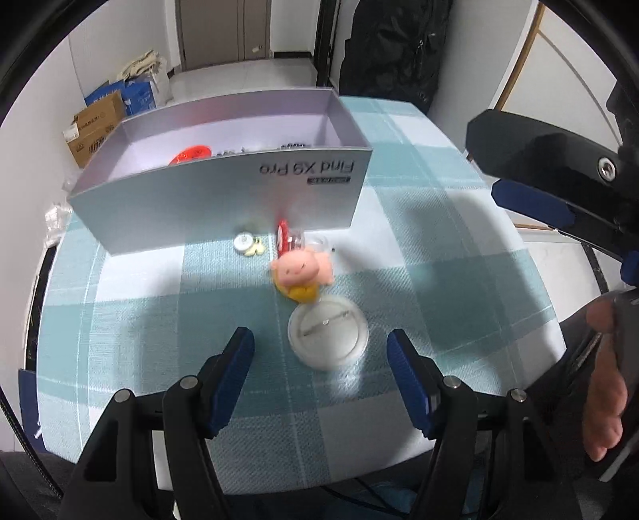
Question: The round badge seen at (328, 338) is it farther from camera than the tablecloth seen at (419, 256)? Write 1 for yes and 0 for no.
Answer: 0

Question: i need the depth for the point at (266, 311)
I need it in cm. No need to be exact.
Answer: 13 centimeters

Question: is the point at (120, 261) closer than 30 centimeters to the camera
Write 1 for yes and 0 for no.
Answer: 1

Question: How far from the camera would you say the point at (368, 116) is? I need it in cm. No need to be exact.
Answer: 25 centimeters

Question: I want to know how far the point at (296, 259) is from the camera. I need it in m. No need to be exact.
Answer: 0.12 meters

